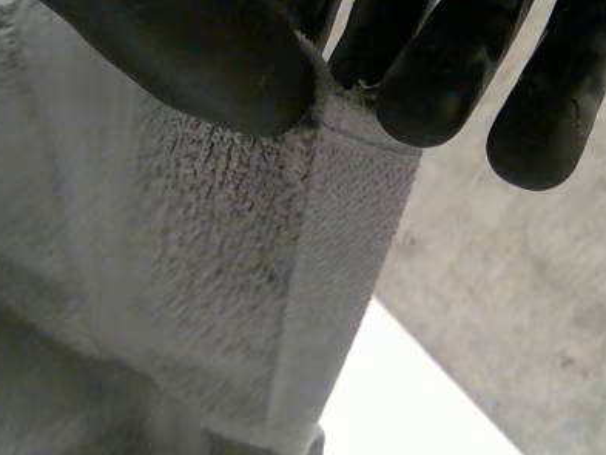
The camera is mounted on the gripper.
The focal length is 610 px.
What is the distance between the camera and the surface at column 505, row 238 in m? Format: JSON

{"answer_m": 0.621}

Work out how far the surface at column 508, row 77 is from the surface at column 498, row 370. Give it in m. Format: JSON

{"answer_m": 0.308}

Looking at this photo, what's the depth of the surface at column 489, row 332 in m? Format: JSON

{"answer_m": 0.643}

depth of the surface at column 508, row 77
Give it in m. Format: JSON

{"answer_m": 0.601}

